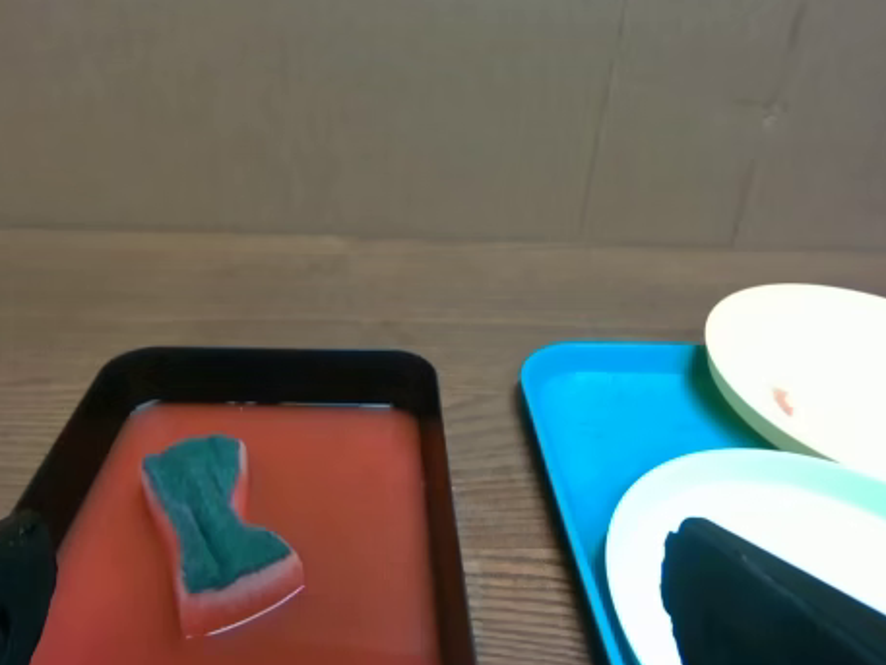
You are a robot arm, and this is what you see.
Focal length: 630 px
(1) how much further forward from the gripper tips to the tray at pixel 627,410
Roughly is fine.
Solution: 0.25 m
(2) Along the tool's pointing axis, how far past the tip is the sponge at pixel 235,565? Roughly is fine.
Solution: 0.11 m
(3) How far forward must the end effector still travel before its fingertips come level with the plate at pixel 859,532? Roughly is fine.
Solution: 0.15 m
(4) What left-right and up-down translation of the end effector aligns it with the sponge at pixel 235,565, leaving depth alone? Roughly is fine.
Solution: left 0.05 m / down 0.13 m
